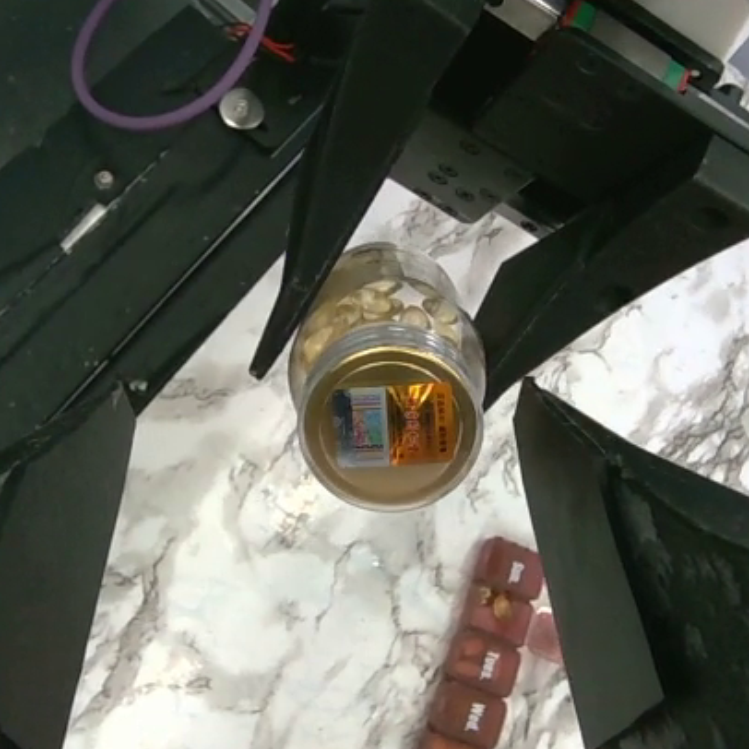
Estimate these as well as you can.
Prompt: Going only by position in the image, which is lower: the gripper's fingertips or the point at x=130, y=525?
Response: The point at x=130, y=525 is lower in the image.

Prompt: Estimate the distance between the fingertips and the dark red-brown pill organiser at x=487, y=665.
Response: The distance from the fingertips to the dark red-brown pill organiser at x=487, y=665 is 33.6 cm.

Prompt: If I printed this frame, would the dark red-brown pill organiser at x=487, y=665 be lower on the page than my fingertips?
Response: Yes.

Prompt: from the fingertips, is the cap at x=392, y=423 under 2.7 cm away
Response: Yes.

